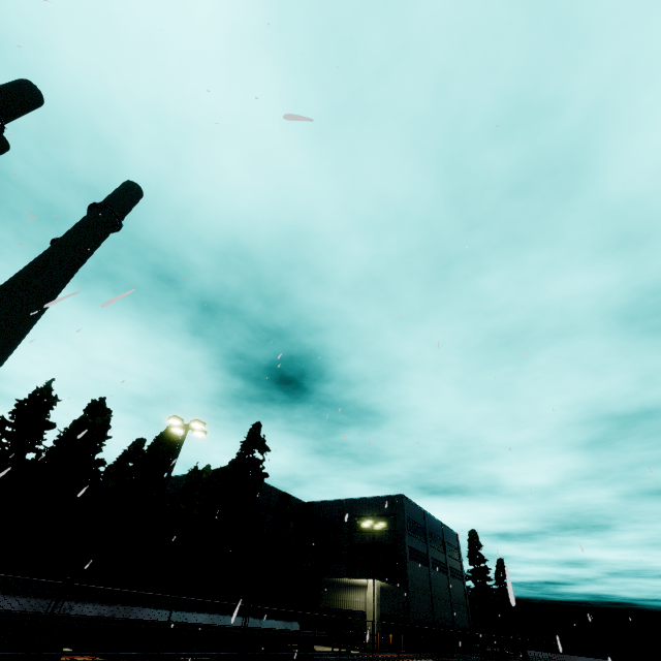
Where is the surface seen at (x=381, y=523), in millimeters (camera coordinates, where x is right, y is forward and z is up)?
(5230, 33812, -19706)

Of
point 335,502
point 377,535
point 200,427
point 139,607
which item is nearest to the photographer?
point 139,607

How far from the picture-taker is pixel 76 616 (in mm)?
7496

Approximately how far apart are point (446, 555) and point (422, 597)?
12.6 metres

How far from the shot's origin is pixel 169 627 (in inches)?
352

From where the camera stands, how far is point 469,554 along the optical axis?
232ft

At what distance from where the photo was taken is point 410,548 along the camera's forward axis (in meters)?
41.6

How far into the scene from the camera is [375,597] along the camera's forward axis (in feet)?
104

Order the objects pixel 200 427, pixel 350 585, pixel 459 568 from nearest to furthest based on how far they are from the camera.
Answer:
pixel 200 427 → pixel 350 585 → pixel 459 568

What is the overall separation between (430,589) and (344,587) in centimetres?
1624

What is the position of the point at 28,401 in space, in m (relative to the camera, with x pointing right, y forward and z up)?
(-30.91, 33.81, -7.24)

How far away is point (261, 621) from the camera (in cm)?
1140

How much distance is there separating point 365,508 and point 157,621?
4175 centimetres

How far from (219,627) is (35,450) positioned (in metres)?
35.4

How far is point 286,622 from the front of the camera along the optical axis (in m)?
12.2

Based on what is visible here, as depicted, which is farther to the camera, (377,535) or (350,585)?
(377,535)

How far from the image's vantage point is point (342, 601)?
3322 centimetres

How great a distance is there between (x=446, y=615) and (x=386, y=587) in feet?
61.6

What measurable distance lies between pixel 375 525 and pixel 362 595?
6244 millimetres

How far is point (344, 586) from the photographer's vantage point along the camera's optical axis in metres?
33.9

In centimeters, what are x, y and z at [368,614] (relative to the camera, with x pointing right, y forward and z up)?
(356, 3123, -2679)

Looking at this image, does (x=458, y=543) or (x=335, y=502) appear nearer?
(x=335, y=502)
